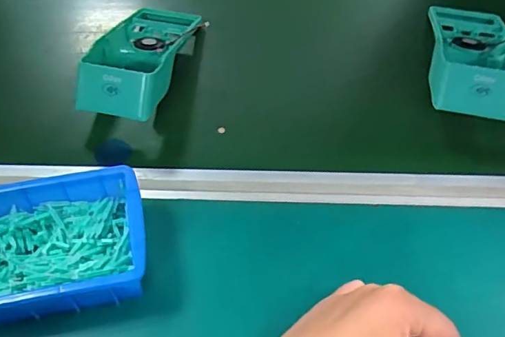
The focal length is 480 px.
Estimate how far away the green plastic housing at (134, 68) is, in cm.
51.1
